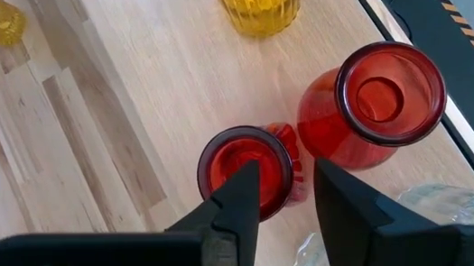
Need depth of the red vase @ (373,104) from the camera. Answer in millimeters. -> It's 128 mm away.
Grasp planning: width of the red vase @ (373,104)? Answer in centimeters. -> That'd be about 3.7 cm.
